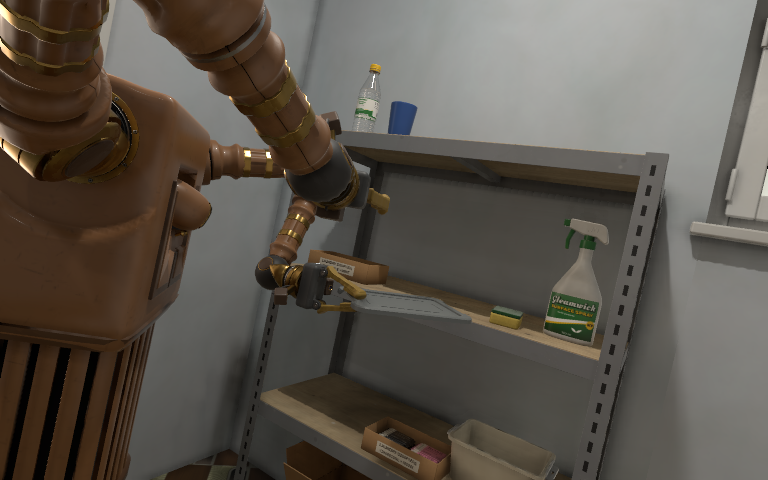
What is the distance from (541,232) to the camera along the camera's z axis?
4.322 ft

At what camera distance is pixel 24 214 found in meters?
0.56

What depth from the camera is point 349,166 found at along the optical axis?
1.579ft

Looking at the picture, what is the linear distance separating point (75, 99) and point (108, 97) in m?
0.04

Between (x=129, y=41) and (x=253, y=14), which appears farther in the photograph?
(x=129, y=41)

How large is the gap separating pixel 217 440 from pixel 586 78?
1.89 metres

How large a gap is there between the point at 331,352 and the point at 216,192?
0.72m

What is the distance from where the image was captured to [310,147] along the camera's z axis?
422 mm

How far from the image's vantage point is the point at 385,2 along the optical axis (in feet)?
5.50

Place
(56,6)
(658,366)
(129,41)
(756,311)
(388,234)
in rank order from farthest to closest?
(388,234) > (129,41) > (658,366) > (756,311) > (56,6)

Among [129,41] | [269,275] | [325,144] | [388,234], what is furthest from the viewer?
[388,234]

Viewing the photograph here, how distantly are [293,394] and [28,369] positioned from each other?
843 millimetres

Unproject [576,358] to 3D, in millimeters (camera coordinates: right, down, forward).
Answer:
(375, 231, 875)

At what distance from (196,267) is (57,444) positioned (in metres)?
1.03

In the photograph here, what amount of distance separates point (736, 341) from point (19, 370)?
1405 millimetres

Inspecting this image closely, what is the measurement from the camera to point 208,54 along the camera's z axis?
302mm

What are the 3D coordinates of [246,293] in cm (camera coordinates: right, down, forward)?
(-55.9, 21.7, 182.3)

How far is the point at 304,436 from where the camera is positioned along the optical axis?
3.947ft

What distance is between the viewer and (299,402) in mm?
1332

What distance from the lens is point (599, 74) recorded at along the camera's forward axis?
4.168ft

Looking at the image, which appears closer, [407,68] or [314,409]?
[314,409]

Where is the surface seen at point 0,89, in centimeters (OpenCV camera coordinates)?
(-32.1, -12.6, 37.5)

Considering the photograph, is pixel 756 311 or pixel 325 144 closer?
pixel 325 144
